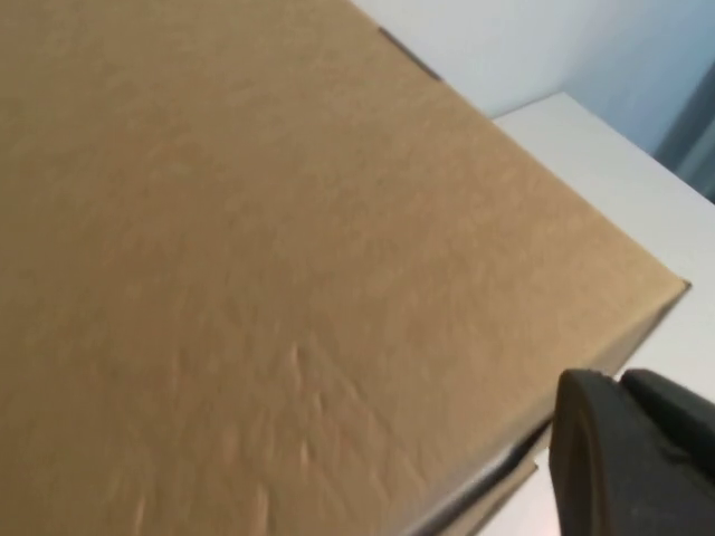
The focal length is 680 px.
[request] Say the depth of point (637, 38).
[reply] 0.862 metres or so.
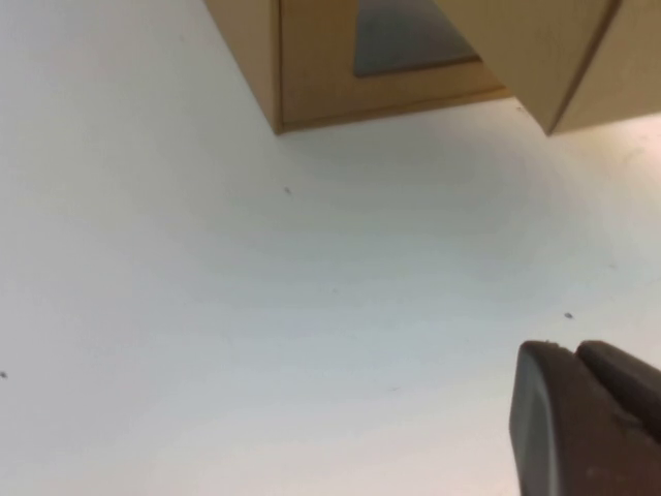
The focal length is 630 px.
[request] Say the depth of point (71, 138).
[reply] 0.392 metres or so.
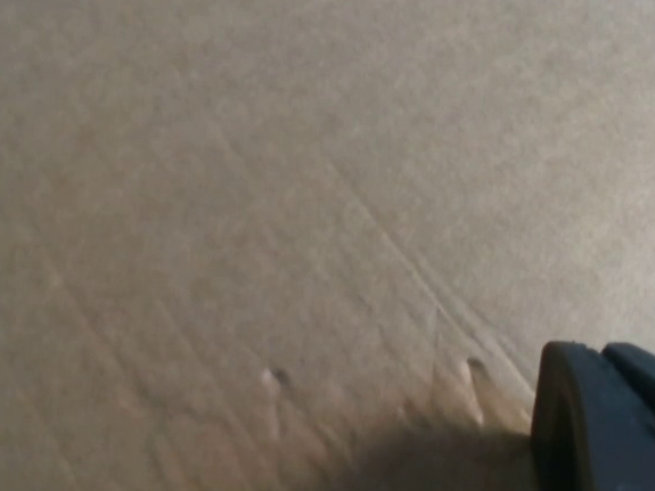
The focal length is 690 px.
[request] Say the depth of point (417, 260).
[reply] 0.117 metres or so.
